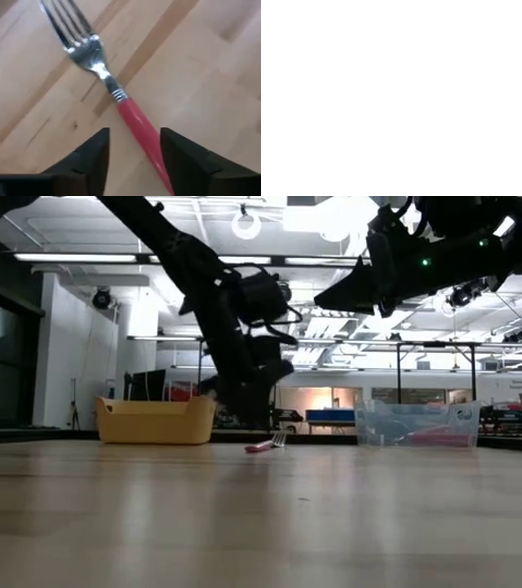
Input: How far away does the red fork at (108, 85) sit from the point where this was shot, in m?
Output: Around 0.140 metres.
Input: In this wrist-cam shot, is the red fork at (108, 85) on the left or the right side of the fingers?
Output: Left.
